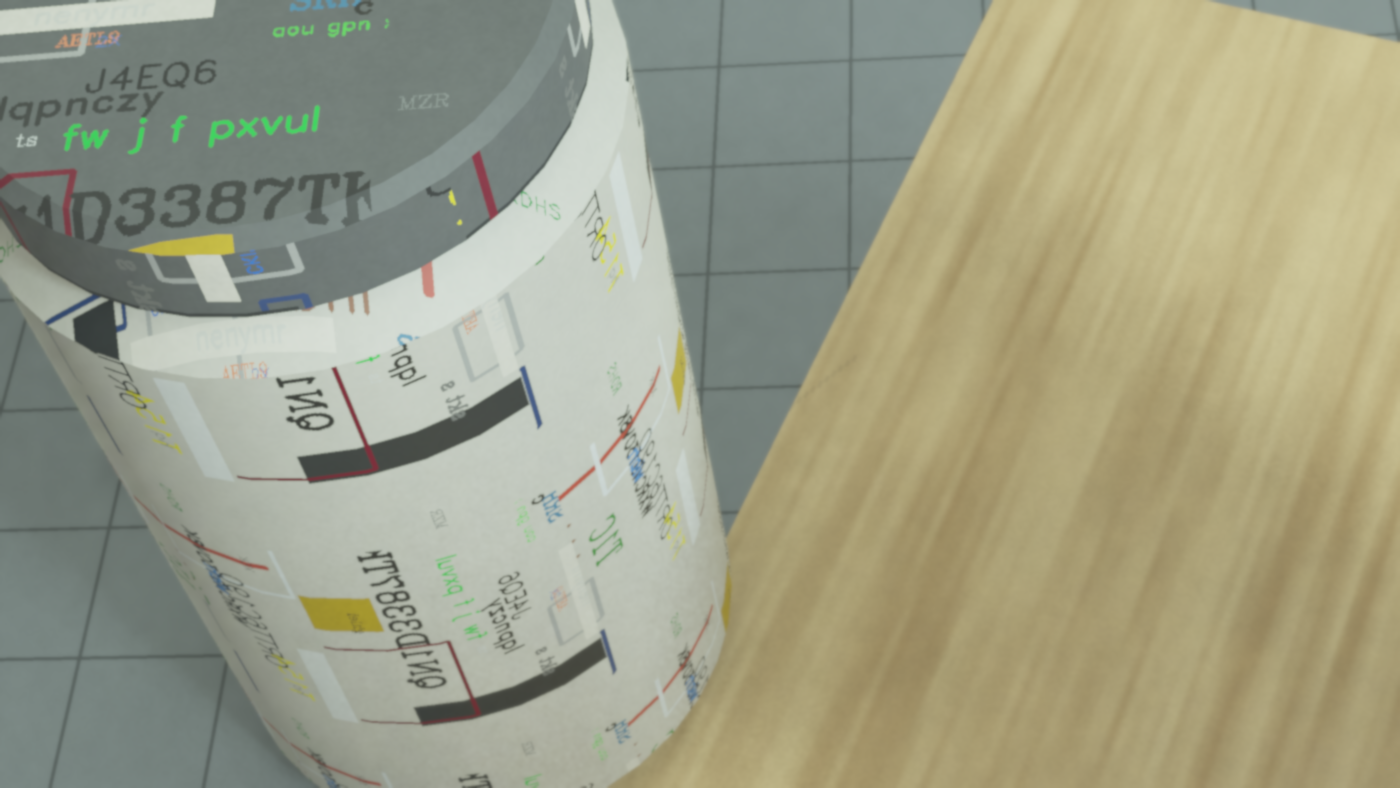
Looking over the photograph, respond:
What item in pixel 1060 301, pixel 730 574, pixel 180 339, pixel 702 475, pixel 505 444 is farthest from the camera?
pixel 1060 301

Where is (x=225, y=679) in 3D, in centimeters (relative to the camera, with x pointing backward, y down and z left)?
(-38.0, 4.8, 7.9)

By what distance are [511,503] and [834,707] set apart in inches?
3.77

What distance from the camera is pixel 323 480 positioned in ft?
0.893

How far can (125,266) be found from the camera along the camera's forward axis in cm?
24.7

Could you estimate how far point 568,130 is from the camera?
0.871 feet

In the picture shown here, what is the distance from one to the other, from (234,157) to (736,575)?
0.506ft

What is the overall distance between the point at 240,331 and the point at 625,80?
0.056 meters

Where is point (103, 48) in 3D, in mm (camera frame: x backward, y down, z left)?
(-260, -40, 68)

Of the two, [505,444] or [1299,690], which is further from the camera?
[1299,690]

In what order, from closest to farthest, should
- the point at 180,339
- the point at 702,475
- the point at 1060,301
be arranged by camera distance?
1. the point at 180,339
2. the point at 702,475
3. the point at 1060,301

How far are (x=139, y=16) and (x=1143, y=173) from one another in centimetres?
21.5

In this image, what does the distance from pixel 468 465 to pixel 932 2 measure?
0.208 meters

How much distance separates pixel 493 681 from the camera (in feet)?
1.039

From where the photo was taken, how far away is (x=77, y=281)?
255 mm

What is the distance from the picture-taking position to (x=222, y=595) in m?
0.307

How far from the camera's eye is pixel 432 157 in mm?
245

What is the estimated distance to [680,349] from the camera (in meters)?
0.316

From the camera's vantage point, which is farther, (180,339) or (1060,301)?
(1060,301)

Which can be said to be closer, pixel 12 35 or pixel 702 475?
pixel 12 35

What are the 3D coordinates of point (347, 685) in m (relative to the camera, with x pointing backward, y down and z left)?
(-0.316, 0.041, 0.049)

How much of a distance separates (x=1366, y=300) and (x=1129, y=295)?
41 mm

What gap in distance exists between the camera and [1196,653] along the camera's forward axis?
36.1 centimetres
